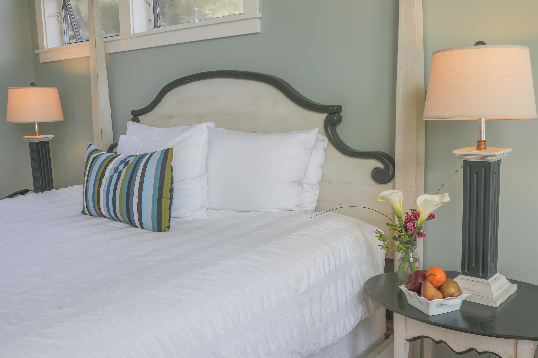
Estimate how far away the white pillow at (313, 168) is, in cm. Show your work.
Edges: (319, 134), (306, 211)
True size ≈ 35.7 cm
Size in the image = √((319 − 306)² + (211 − 134)²) = 78 px
Focal length ≈ 420 px
Distance = focal length × true size ÷ size in the image = 420 × 35.7 ÷ 78 = 192.2 cm
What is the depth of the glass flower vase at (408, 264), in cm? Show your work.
Edges: (404, 249), (404, 284)
True size ≈ 11.2 cm
Size in the image = 284 − 249 = 35 px
Distance = focal length × true size ÷ size in the image = 420 × 11.2 ÷ 35 = 134.4 cm
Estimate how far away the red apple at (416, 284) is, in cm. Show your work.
Edges: (419, 270), (411, 291)
True size ≈ 6.6 cm
Size in the image = √((419 − 411)² + (291 − 270)²) = 22 px
Distance = focal length × true size ÷ size in the image = 420 × 6.6 ÷ 22 = 126.0 cm
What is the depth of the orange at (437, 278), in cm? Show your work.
Edges: (428, 269), (443, 283)
True size ≈ 6.0 cm
Size in the image = √((443 − 428)² + (283 − 269)²) = 21 px
Distance = focal length × true size ÷ size in the image = 420 × 6.0 ÷ 21 = 120.0 cm
